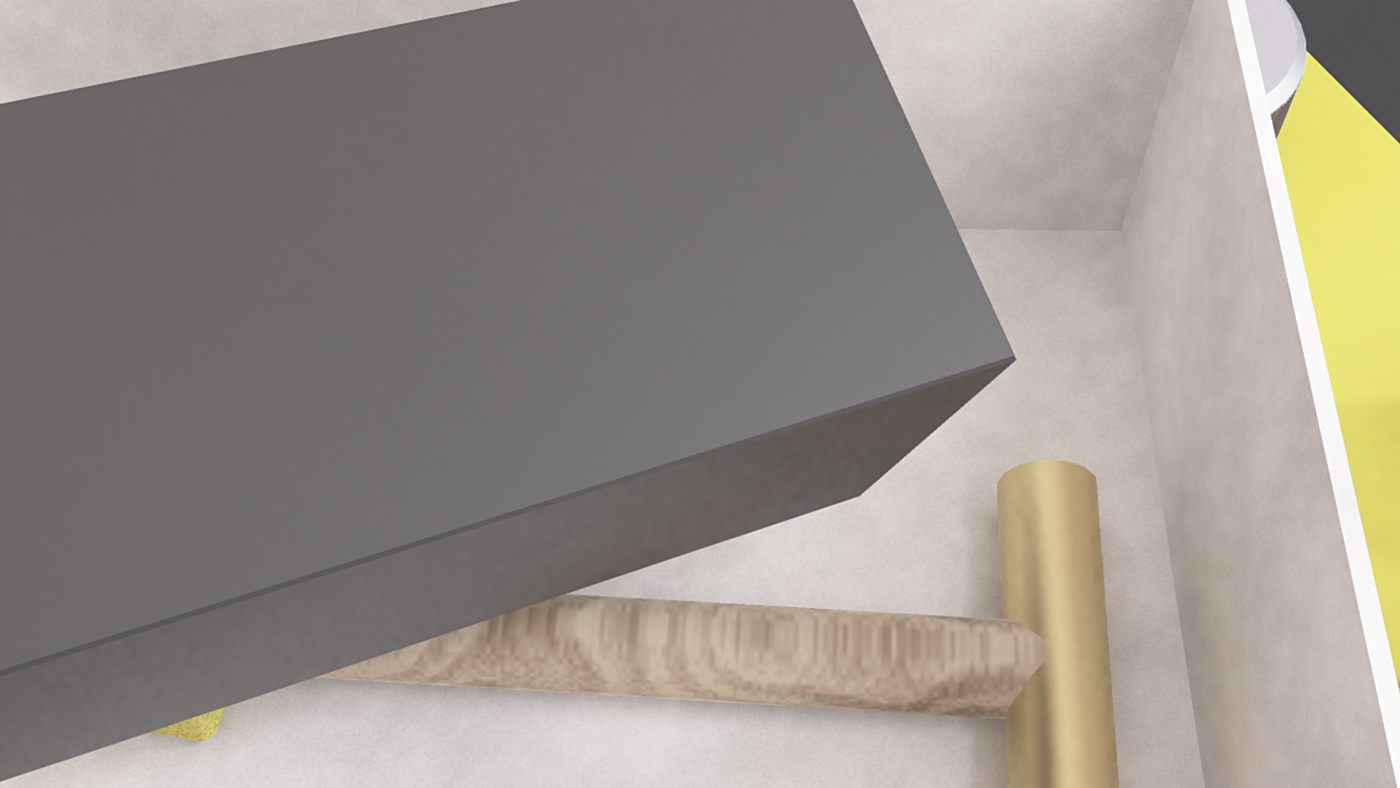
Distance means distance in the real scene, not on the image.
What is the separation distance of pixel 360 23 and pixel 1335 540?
0.927 feet

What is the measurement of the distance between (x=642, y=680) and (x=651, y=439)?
0.13 m

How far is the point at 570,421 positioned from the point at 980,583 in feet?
0.62

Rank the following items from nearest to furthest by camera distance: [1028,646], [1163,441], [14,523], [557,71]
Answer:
1. [14,523]
2. [557,71]
3. [1028,646]
4. [1163,441]

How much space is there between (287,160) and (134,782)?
197 millimetres

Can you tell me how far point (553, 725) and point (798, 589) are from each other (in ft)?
0.25

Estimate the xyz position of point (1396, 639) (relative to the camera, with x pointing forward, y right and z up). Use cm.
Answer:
(45.9, 18.6, -6.5)

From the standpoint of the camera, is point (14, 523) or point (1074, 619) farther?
point (1074, 619)

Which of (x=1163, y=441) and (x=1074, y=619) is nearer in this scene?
(x=1074, y=619)

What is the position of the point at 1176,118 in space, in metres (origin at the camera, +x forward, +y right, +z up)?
(0.470, 0.130, 0.075)

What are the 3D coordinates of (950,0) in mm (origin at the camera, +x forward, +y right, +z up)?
(456, 66, 104)

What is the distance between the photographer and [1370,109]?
176.6cm

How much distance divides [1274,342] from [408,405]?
19.7 centimetres

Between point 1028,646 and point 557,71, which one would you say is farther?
point 1028,646

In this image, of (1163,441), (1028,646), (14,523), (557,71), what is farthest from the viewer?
(1163,441)

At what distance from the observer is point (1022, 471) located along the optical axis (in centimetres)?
45.8

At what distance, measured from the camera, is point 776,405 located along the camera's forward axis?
0.32 m

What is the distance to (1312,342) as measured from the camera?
36.6 centimetres

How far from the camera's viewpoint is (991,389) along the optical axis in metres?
0.50

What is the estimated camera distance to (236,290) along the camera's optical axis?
303 mm

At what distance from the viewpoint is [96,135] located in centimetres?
30.6

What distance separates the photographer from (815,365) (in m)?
0.33

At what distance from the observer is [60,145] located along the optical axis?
30.4cm
